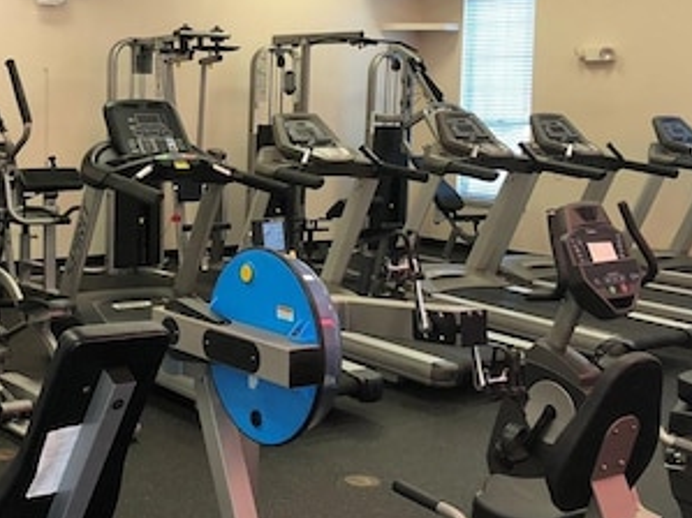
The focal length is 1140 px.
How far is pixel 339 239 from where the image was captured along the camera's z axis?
6260 millimetres

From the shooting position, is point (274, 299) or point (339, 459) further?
point (339, 459)

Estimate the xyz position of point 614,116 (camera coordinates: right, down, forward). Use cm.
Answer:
(199, -107, 877)

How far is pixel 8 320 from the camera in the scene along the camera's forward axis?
599cm

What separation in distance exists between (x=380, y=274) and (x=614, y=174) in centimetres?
226

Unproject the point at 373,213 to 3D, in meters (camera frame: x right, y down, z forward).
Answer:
(0.19, -0.33, 8.29)

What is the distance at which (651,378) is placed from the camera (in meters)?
2.66

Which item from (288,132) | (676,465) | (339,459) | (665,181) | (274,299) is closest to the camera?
(274,299)

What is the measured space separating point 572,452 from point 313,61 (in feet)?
23.1

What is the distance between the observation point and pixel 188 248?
5.58 meters

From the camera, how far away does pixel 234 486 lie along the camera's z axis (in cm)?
277

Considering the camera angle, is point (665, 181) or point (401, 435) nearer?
point (401, 435)

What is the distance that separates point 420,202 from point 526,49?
2.53 metres

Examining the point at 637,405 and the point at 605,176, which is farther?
the point at 605,176

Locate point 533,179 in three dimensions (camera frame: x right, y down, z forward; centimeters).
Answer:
(114, -49, 716)

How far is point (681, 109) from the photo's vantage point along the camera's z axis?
8362 mm

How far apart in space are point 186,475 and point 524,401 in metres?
1.31

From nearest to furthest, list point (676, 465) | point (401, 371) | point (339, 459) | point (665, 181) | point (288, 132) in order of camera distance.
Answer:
point (676, 465) → point (339, 459) → point (401, 371) → point (288, 132) → point (665, 181)

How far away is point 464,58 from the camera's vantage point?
9.85m

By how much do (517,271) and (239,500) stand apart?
16.2ft

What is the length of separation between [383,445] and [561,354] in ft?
4.56

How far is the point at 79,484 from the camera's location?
2204 mm

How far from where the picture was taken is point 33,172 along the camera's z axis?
21.2 ft
